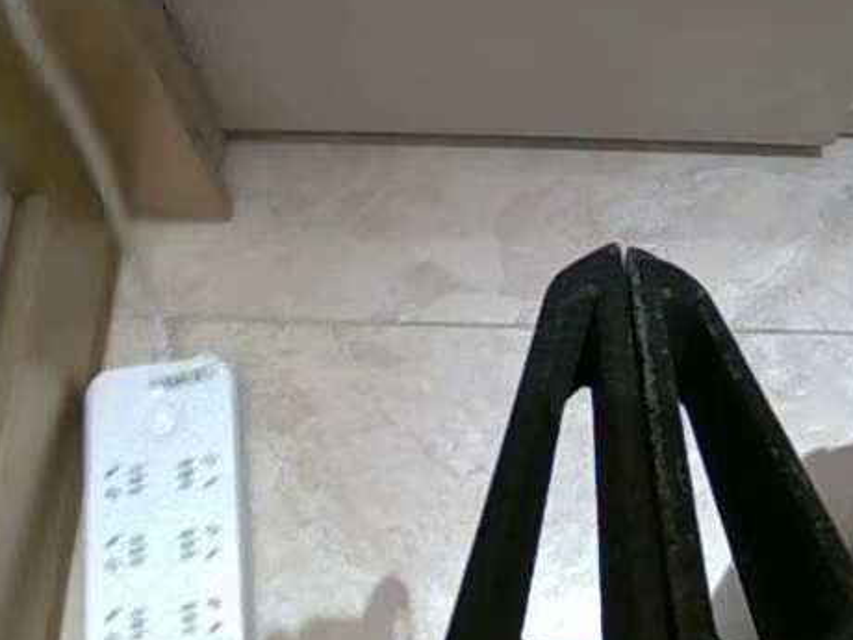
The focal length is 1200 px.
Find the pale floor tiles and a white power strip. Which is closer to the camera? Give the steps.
Pale floor tiles: at (481, 268), depth ≈ 81.4 cm
White power strip: at (167, 553), depth ≈ 72.6 cm
Compare the depths: 72.6 < 81.4
Closer to the camera: white power strip
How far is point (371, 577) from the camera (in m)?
0.748
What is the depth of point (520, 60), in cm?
74.3
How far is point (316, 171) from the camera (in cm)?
84.2
